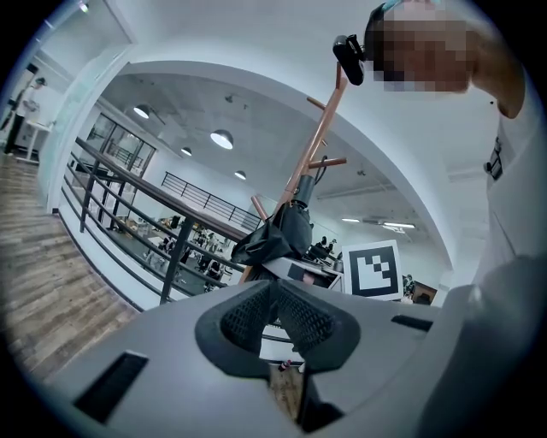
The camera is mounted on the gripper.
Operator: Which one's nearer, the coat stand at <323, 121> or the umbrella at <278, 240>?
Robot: the umbrella
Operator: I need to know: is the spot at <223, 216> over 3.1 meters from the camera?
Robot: yes
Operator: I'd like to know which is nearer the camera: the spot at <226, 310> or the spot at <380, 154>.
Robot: the spot at <226, 310>
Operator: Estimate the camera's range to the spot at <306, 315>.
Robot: 0.071 meters
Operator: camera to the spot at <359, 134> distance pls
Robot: 0.981 meters
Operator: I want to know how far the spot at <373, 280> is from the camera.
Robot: 0.128 meters
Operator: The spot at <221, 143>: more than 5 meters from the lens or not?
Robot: no
